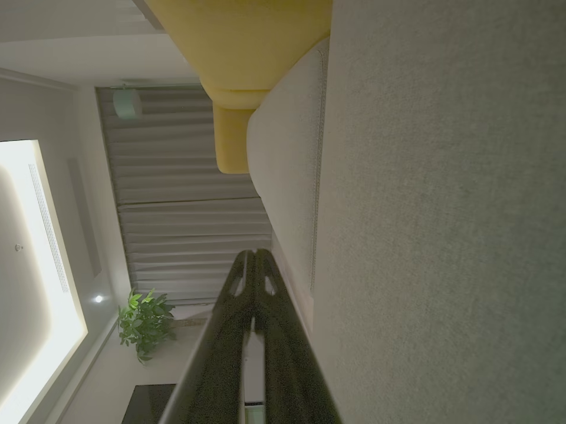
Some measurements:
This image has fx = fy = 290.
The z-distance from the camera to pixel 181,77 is 9.5 ft.
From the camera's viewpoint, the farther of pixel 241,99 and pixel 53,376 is pixel 53,376.
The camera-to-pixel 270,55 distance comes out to 2.5 ft.
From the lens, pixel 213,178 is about 12.6 ft away.
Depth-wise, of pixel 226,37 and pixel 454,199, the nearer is pixel 454,199.
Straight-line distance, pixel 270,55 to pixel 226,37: 0.5 ft.
